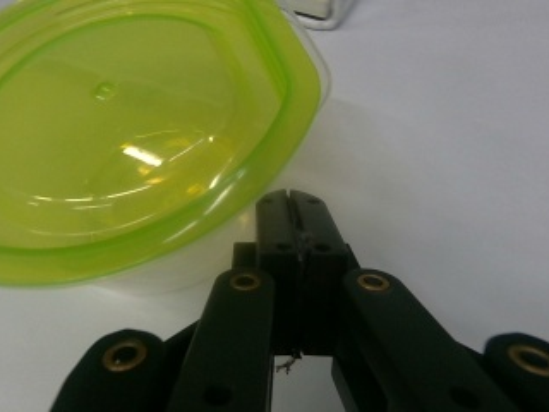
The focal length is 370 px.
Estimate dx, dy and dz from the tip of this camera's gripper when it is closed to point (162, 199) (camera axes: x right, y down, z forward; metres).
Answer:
(-0.039, -0.008, 0.010)

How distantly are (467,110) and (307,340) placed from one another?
0.133m

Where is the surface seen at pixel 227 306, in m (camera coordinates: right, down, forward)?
(-0.008, 0.018, 0.065)

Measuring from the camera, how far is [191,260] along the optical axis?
116mm

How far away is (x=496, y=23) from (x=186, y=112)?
15.9 cm

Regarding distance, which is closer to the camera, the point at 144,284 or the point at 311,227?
the point at 311,227

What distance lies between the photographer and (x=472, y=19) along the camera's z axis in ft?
0.625

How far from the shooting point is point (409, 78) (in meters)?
0.175

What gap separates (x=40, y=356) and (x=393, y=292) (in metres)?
0.118

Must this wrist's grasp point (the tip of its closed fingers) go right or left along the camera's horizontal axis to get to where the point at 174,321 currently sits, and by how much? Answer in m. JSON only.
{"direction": "left", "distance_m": 0.031}

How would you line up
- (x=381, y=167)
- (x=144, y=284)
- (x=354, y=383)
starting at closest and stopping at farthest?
(x=354, y=383)
(x=144, y=284)
(x=381, y=167)

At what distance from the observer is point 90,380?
0.171 feet

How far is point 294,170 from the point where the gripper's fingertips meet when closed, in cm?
4.5

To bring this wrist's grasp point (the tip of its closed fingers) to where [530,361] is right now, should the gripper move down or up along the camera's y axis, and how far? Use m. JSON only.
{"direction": "down", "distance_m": 0.017}

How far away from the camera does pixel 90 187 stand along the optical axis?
0.134m

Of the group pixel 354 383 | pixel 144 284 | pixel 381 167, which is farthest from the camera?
pixel 381 167

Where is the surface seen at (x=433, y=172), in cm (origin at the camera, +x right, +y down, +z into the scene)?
(6.2, -1.3, 15.0)

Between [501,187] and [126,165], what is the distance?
5.60 inches

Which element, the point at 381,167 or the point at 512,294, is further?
the point at 381,167

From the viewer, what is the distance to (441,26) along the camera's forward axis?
7.48 inches

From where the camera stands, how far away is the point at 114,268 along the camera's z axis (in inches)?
4.40

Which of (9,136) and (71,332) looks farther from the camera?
(9,136)

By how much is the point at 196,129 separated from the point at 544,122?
0.142 m

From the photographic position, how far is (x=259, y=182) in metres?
0.125

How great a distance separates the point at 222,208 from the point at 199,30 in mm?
98

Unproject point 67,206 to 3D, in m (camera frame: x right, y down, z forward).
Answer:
(-0.075, 0.000, 0.130)

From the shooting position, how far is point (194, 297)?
0.110 m
